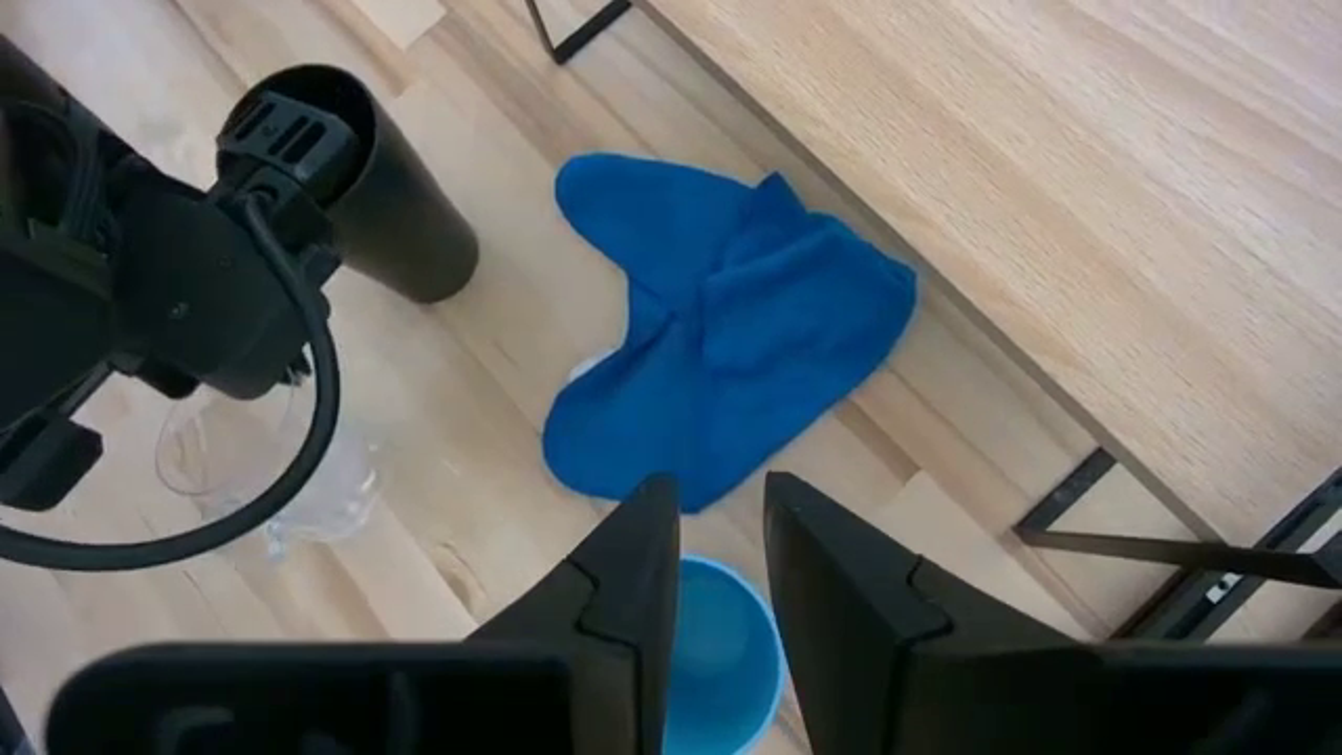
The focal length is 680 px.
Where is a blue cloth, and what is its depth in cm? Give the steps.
Position in the image: (770, 300)
Endpoints: (703, 506), (742, 185)
Span in pixels = sqrt((742 - 703)^2 + (506 - 185)^2) = 323 px
Actual span: about 18.2 cm
Distance = focal length * actual span / span in pixels = 680 * 18.2 / 323 = 38.3 cm
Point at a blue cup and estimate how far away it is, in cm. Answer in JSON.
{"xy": [728, 670], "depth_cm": 33.7}
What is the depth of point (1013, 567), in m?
0.34
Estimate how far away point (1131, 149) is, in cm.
22.8
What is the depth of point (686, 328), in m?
0.37
